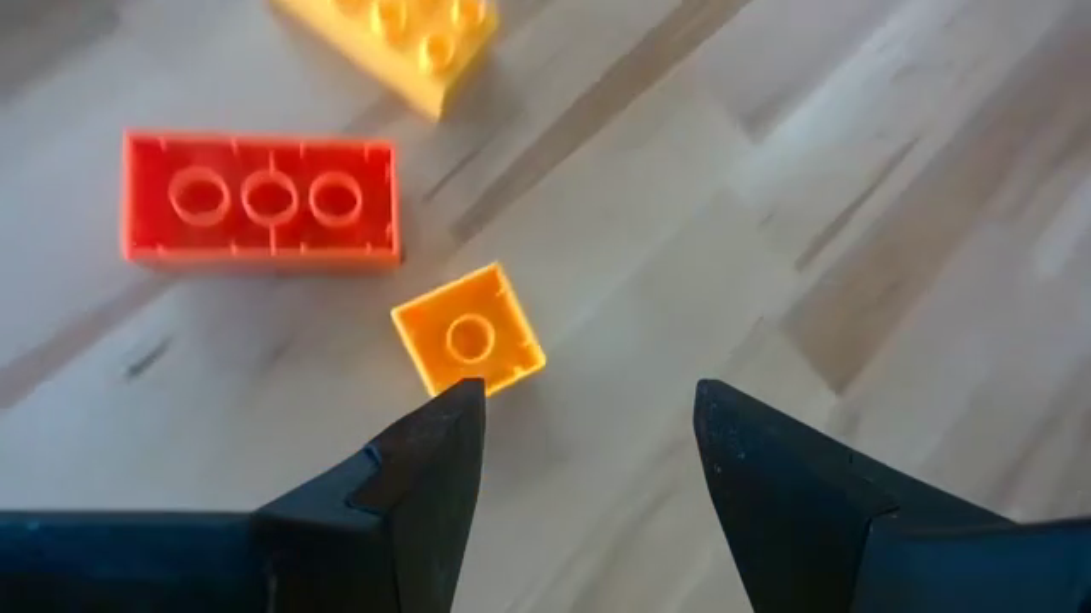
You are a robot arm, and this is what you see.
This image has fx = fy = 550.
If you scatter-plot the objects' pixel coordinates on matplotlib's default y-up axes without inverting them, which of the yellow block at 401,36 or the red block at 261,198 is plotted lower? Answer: the yellow block
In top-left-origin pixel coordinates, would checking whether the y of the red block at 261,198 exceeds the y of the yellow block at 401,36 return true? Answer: yes
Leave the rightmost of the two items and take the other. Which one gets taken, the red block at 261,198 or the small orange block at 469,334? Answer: the red block
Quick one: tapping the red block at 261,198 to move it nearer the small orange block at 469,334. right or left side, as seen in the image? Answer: left
